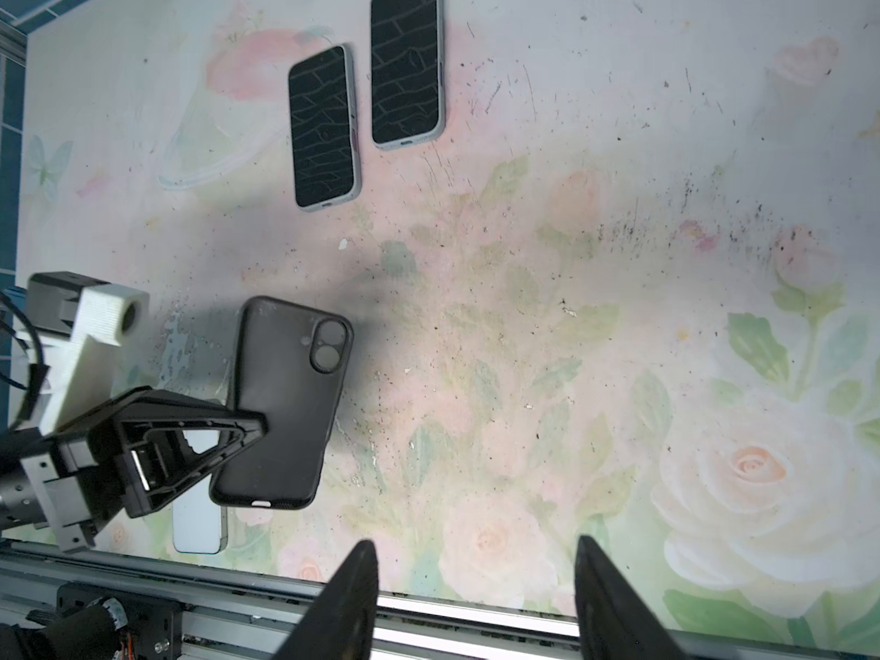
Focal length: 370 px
sideways alignment to the case: 13.3 cm to the left
the case axial distance ahead of gripper: 15.9 cm
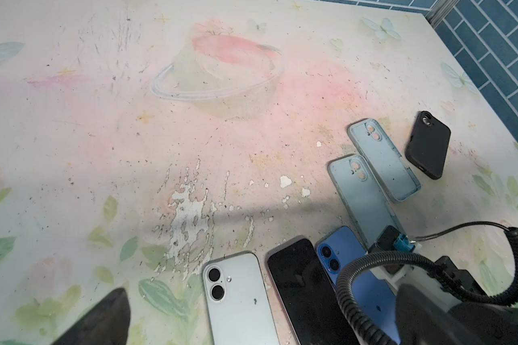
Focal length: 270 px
sideways alignment to the printed ringed planet at 219,73: 6.9 cm to the left
the printed ringed planet at 219,73 axial distance ahead of gripper: 43.1 cm
